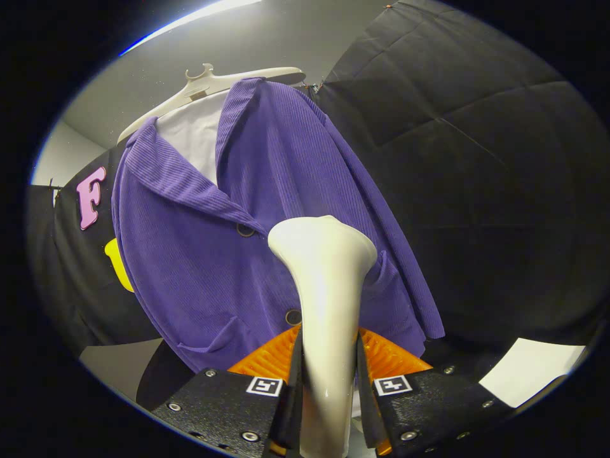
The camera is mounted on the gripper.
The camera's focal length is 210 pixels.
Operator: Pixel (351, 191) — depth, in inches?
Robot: 7.8
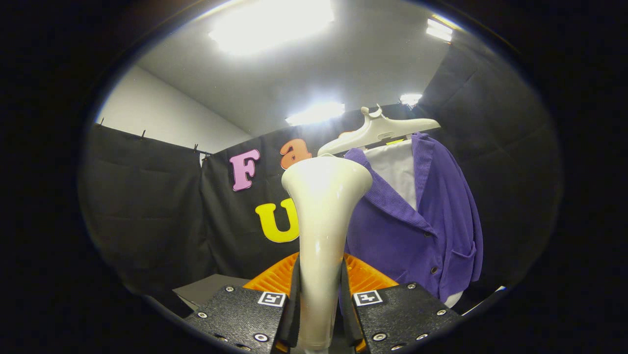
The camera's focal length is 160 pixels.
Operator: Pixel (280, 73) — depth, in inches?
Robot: 58.8
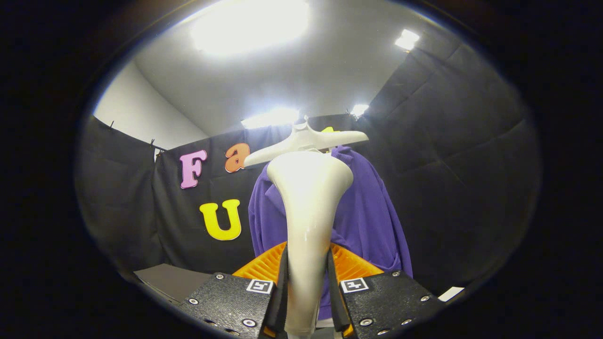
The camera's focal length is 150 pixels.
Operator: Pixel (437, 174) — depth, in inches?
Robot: 20.6
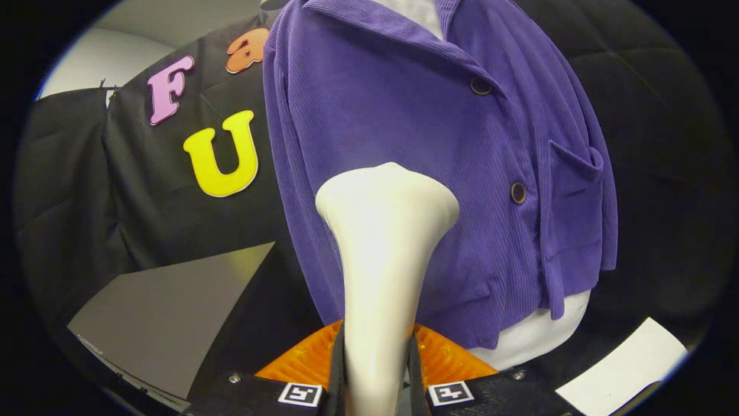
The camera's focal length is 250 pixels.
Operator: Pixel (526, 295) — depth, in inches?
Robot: 8.3
